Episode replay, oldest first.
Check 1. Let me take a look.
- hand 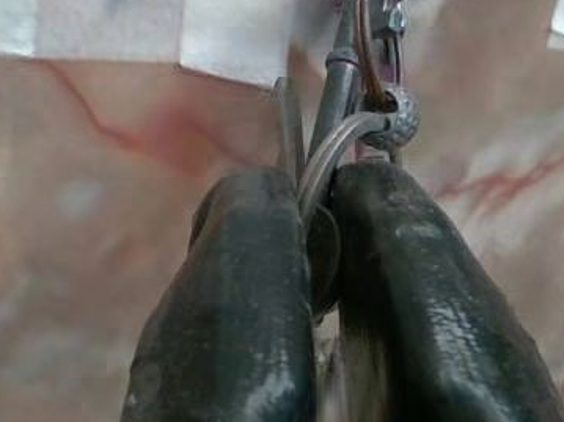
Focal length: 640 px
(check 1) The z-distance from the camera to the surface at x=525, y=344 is 2.6 inches.
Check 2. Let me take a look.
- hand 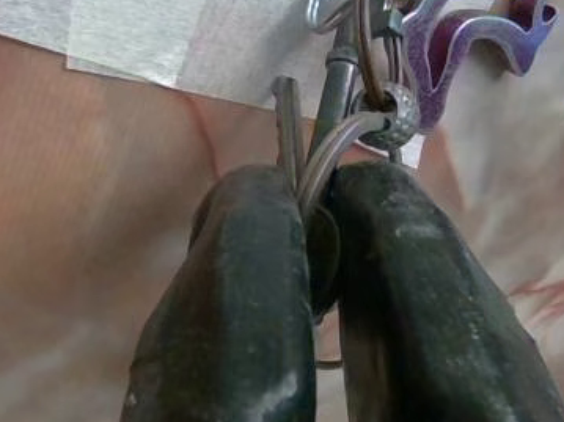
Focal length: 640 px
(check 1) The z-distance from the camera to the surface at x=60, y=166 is 6.0 inches.
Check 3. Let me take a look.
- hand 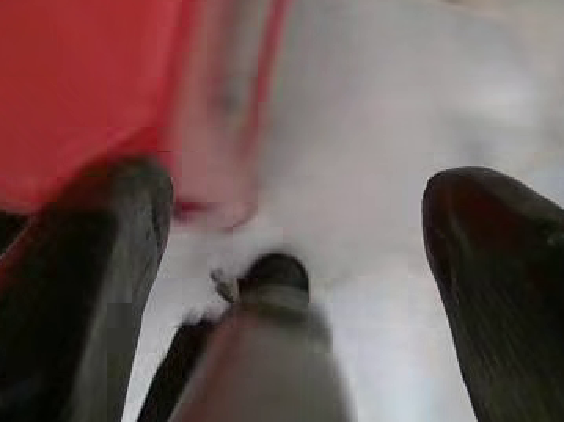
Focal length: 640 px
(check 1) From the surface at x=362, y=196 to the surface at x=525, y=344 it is 1.1 inches.
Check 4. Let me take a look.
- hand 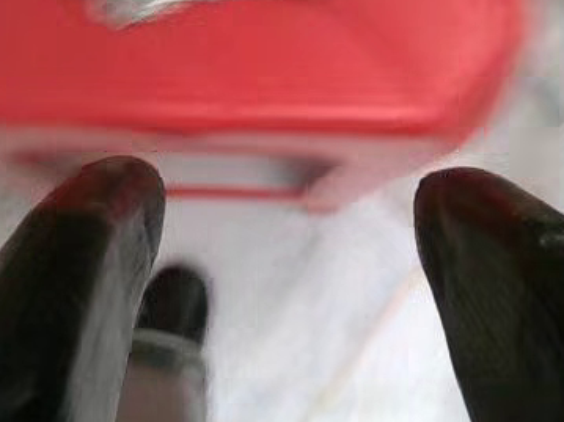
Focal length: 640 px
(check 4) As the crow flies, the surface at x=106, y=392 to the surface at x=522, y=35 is 7.4 inches.
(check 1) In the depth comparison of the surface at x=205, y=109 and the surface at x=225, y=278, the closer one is the surface at x=225, y=278.
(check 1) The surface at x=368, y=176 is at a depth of 3.4 inches.
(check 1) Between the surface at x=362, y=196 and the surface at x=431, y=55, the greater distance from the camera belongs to the surface at x=431, y=55.
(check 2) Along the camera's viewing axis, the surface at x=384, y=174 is 3.6 inches out.
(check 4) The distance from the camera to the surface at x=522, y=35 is 8.2 inches.
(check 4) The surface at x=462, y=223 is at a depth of 3.4 inches.
